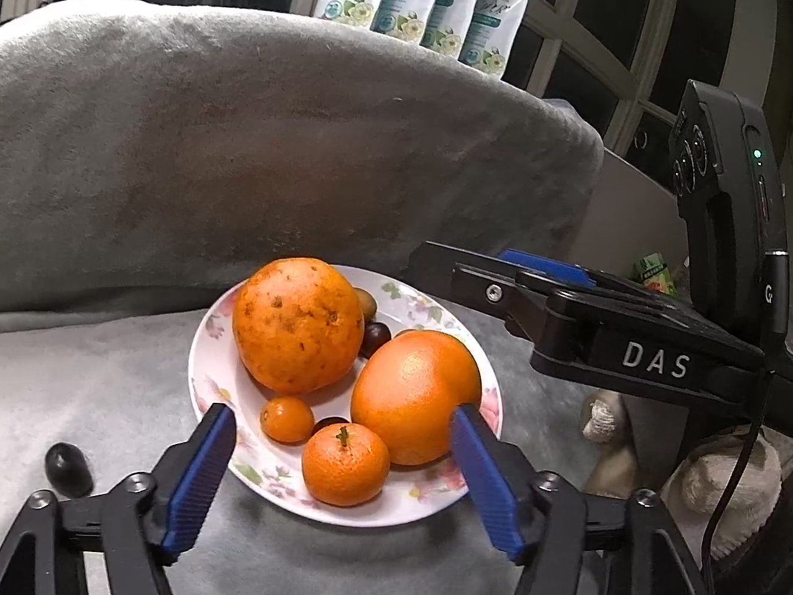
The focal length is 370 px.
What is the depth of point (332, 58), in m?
0.169
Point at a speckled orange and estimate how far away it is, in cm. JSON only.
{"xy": [295, 326], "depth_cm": 17.1}
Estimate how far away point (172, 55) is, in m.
0.133
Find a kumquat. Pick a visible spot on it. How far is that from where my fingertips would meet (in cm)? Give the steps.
Where the fingertips would meet: pixel (342, 407), depth ≈ 13.1 cm
Kumquat: pixel (286, 420), depth ≈ 17.2 cm
Ahead = object depth - fingertip depth = 17.2 - 13.1 = 4.1 cm
Right of the fingertips ≈ -2.7 cm
Down from the fingertips ≈ 1.8 cm
Total distance = √(ahead² + right² + down²) = √(4.1² + (-2.7)² + 1.8²) = 5.2 cm
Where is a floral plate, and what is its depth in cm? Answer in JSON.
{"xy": [216, 327], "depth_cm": 19.8}
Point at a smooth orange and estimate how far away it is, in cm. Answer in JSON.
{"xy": [413, 396], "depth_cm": 15.6}
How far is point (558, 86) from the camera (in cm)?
106.1
